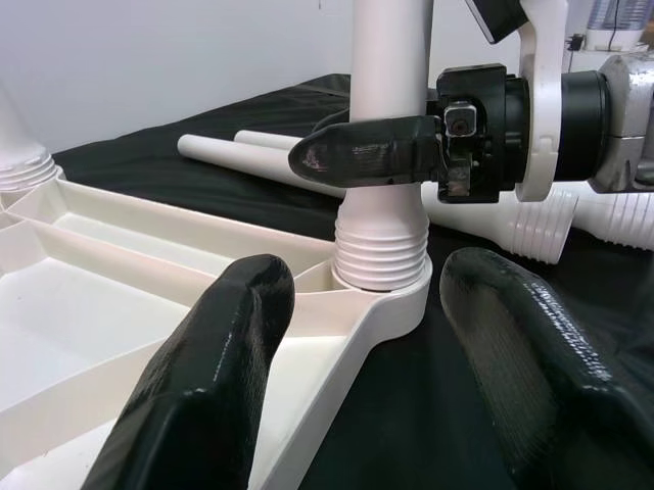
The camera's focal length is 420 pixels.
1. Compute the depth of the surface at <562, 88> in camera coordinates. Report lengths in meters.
0.161 meters.
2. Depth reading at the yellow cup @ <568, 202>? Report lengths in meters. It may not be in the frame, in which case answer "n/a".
n/a
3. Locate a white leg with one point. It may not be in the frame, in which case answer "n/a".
<389, 77>
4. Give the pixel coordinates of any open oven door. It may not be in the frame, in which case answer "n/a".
n/a
